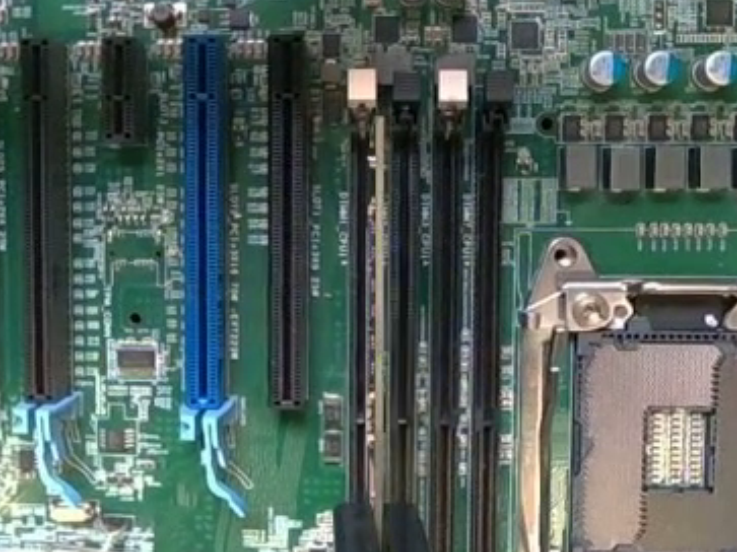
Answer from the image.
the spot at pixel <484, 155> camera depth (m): 0.193
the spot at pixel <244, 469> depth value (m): 0.205
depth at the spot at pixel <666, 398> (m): 0.202
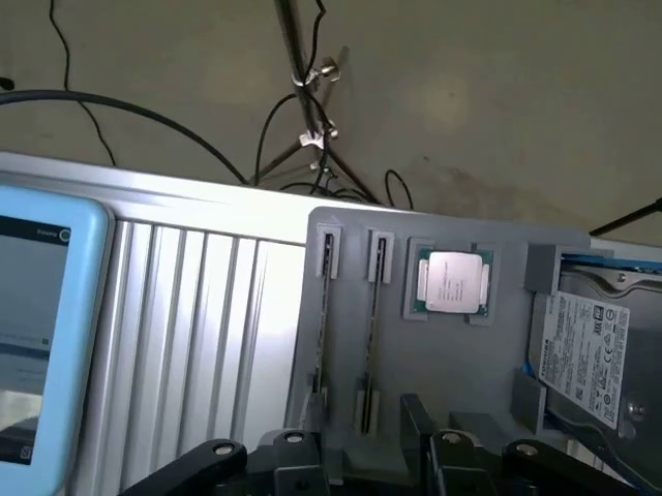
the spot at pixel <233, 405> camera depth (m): 0.306
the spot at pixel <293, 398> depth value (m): 0.301
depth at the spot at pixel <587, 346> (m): 0.228
